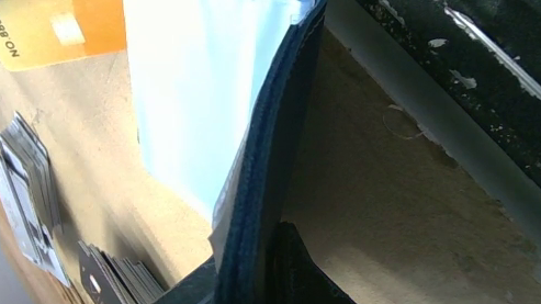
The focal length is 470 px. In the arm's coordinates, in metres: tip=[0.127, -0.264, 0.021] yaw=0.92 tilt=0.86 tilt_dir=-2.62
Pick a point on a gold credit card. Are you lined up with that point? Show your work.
Gold credit card: pixel (55, 23)
Where the gripper would land if it went straight down: (296, 214)
Error right in the picture: about -0.078 m
Error up in the picture: about 0.053 m
Picture right, in the arm's axes = (cos(yaw), sin(yaw)) = (cos(0.92), sin(0.92)) = (0.606, 0.796)
Picture up, in the arm's axes = (-sin(yaw), cos(yaw)) = (-0.796, 0.606)
Move = error right * picture right + error up * picture up = -0.078 * (0.606, 0.796) + 0.053 * (-0.796, 0.606) = (-0.089, -0.030) m
Goal = tip + move = (0.127, -0.264) + (-0.089, -0.030) = (0.038, -0.294) m
Length of the move = sqrt((-0.089)^2 + (-0.030)^2) = 0.094 m
Lined up (within 0.02 m)? 0.094 >= 0.02, so no
